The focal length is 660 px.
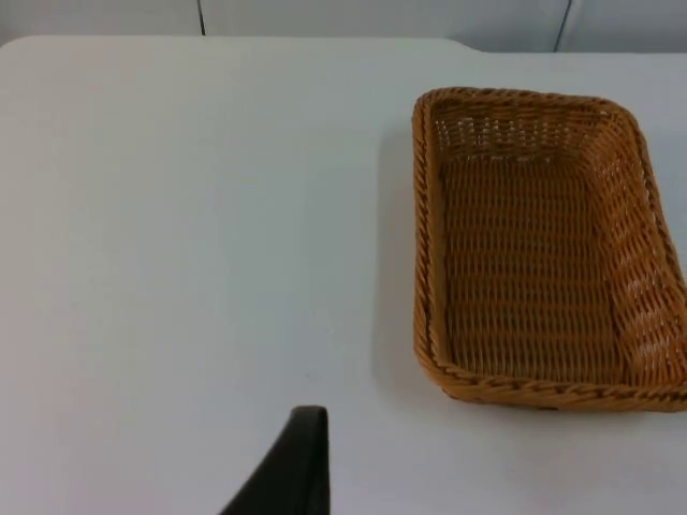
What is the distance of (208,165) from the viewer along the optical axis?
1.933ft

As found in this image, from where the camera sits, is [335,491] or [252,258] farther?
[252,258]

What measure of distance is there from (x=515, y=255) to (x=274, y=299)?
0.19 m

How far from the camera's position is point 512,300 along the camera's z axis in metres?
0.50

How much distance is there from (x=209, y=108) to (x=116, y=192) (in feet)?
0.44

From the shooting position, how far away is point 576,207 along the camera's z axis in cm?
56.5

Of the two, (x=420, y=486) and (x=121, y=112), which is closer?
(x=420, y=486)

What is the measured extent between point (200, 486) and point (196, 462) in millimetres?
16

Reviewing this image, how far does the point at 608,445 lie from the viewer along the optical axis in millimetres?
448

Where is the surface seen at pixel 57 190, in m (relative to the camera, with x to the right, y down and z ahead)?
(-0.244, -0.067, 0.560)

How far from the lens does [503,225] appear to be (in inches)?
21.51

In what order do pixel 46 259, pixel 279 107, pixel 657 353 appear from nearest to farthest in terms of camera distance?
pixel 657 353 → pixel 46 259 → pixel 279 107

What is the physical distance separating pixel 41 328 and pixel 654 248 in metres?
0.45

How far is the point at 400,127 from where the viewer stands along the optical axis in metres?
0.64

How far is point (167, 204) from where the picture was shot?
55.8 cm

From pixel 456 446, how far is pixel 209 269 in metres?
0.23

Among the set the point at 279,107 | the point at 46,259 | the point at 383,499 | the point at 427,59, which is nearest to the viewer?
the point at 383,499

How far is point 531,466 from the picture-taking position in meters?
0.44

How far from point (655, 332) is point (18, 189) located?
511 mm

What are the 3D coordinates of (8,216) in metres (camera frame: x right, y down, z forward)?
(-0.275, -0.043, 0.539)

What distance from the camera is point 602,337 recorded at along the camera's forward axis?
1.588 ft

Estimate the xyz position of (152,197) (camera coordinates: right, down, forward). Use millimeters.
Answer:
(-165, -61, 561)

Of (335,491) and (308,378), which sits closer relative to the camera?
(335,491)
